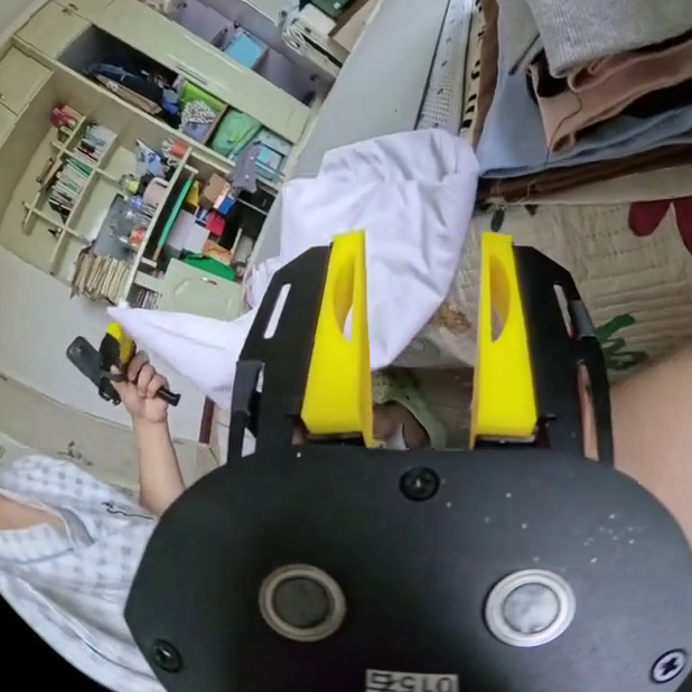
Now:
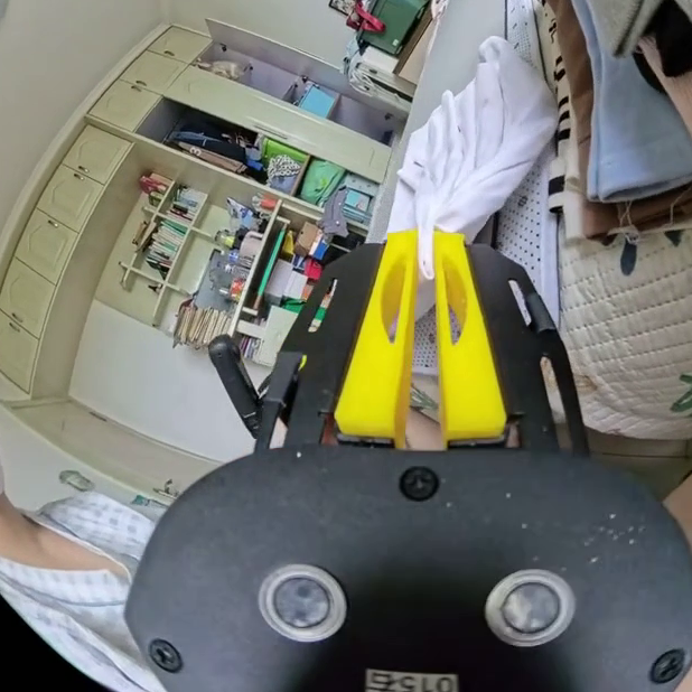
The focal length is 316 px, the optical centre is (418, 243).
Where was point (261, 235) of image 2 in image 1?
[166, 183]
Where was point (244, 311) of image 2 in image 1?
[143, 262]
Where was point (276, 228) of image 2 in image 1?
[182, 177]
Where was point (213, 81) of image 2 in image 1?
[144, 13]
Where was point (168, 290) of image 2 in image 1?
[67, 235]
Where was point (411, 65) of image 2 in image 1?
[347, 30]
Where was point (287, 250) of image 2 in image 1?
[191, 201]
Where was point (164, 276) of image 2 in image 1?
[64, 219]
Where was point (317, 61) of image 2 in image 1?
[254, 9]
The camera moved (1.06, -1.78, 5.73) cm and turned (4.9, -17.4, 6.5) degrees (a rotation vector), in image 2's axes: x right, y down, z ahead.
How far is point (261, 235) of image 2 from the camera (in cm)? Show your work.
In image 1: (166, 183)
Lens distortion: too large to triangulate
Estimated depth: about 226.3 cm
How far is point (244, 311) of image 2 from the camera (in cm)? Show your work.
In image 1: (143, 262)
Lens distortion: too large to triangulate
Estimated depth: about 208.1 cm
